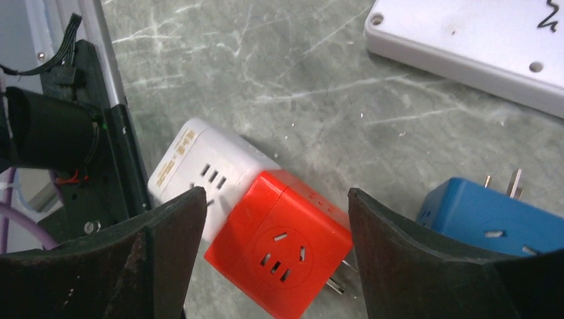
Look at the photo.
### The surface at (175, 298) nearer to the lens than the surface at (312, 30)? Reply YES or NO.
YES.

### How far do you reckon the surface at (334, 302) is from the surface at (6, 125)? (in mm)
243 mm.

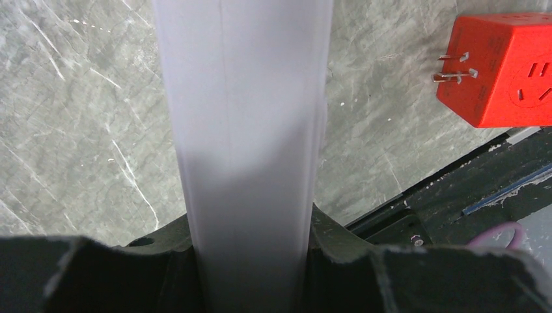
### The surface at (74, 61) nearer to the lens than the surface at (280, 202)? Reply YES or NO.
NO.

### How far do you reckon the surface at (92, 39) is from the surface at (448, 243)? (in mm)
388 mm.

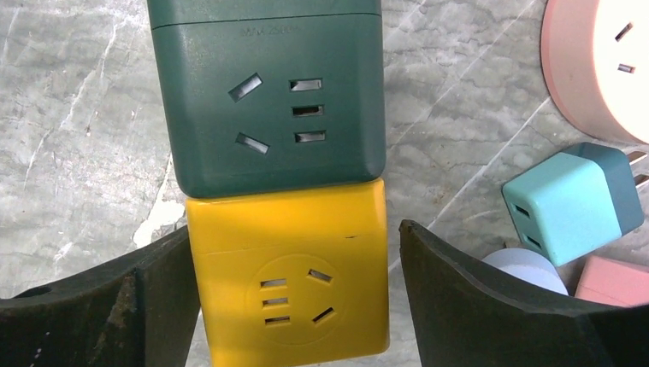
### The surface at (435, 245) nearer to the lens than the surface at (206, 349)? Reply YES or NO.
YES.

### How far do you reckon the surface at (100, 284) is from the surface at (268, 206)? (in mm)
42 mm.

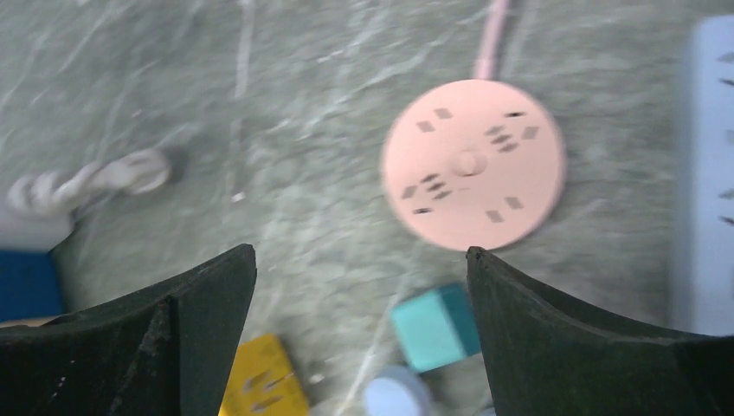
### The surface at (636, 246) nearer to the lens than the surface at (58, 22)? Reply YES or NO.
YES.

### How far do you reckon the surface at (501, 230) is from the surface at (314, 94)? (in mm)
165 mm.

